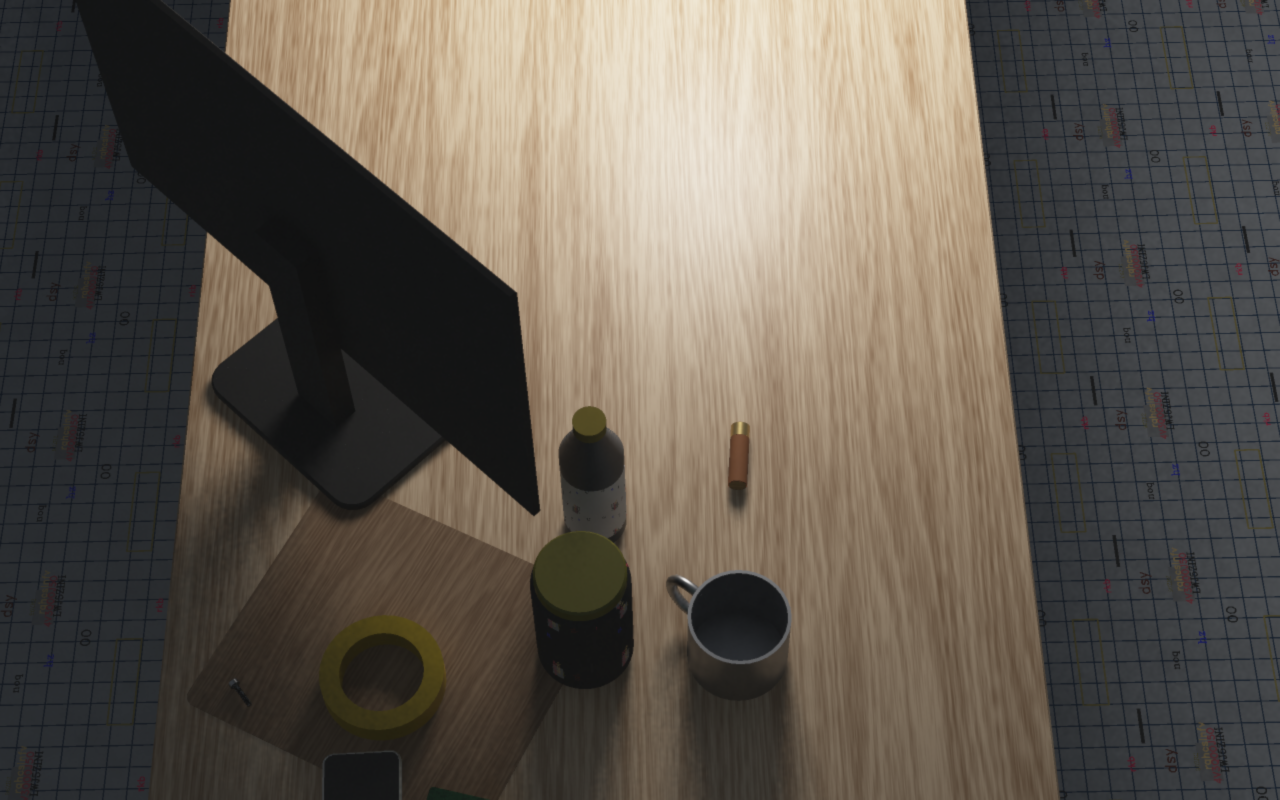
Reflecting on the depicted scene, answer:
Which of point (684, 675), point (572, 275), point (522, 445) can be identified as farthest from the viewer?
point (572, 275)

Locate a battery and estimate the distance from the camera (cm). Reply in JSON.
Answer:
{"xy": [739, 455], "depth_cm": 214.1}

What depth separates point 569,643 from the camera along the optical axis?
195.2 centimetres

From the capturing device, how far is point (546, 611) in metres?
1.929

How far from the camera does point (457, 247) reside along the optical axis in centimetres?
172.5

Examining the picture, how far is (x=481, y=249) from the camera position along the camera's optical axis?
7.515 ft

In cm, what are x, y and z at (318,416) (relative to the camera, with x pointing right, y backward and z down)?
(-30.9, -217.8, 1.6)

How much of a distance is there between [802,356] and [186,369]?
122.5cm

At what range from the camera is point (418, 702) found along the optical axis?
6.584 feet

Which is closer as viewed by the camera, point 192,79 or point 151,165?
point 192,79

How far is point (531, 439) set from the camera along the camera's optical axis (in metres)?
1.889

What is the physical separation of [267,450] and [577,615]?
42.3 cm

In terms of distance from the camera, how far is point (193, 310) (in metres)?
3.205

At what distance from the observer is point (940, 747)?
6.578 feet

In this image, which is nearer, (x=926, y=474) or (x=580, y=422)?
(x=580, y=422)

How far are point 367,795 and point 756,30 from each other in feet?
3.100

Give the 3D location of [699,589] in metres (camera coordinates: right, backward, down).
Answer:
(0.053, -2.001, 0.168)

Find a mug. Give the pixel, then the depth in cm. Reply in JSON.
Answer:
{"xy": [735, 632], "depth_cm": 206.1}

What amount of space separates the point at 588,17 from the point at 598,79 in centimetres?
8.7
